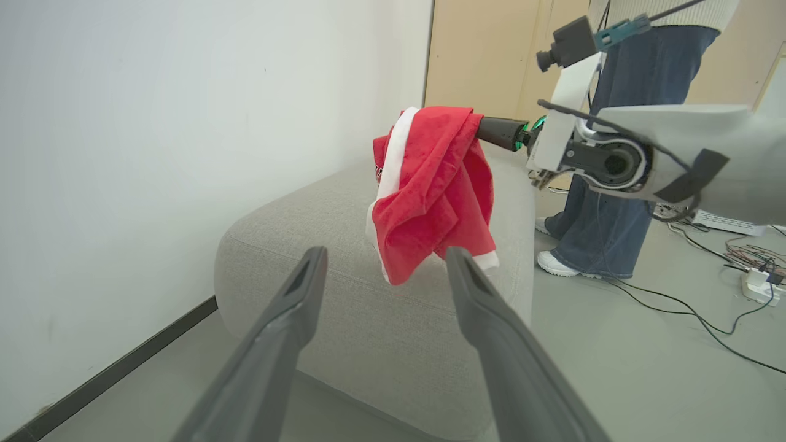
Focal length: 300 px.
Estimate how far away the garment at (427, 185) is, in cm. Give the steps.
Real size ≈ 14.8 cm
Edges: (422, 109), (432, 252)
Apparent size = sqrt((432 - 422)^2 + (252 - 109)^2) = 143 px
Depth = focal length * real size / apparent size = 300 * 14.8 / 143 = 31.0 cm
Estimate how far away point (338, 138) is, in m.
1.150
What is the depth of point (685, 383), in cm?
65.9
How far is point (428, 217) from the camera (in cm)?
30.4
